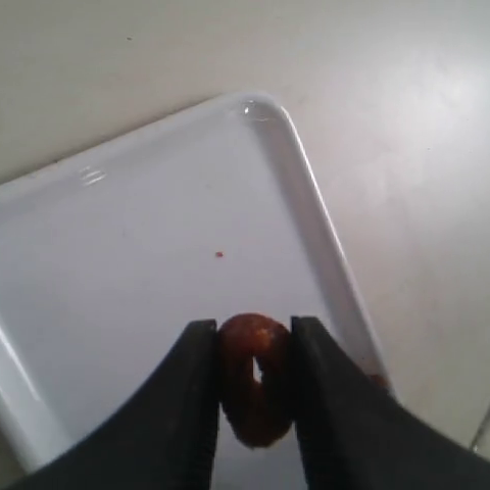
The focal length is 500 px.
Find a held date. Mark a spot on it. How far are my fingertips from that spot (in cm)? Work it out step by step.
Where the fingertips would meet: at (253, 356), depth ≈ 12.0 cm
Held date: at (254, 380), depth ≈ 10.9 cm
Forward = object depth − fingertip depth = 10.9 − 12.0 = -1.1 cm
Right of the fingertips ≈ 0.0 cm
Down from the fingertips ≈ 0.2 cm
Distance = √(forward² + right² + down²) = √((-1.1)² + 0.0² + 0.2²) = 1.1 cm
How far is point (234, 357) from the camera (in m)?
0.109
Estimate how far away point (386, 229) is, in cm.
34.5
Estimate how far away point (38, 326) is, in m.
0.210
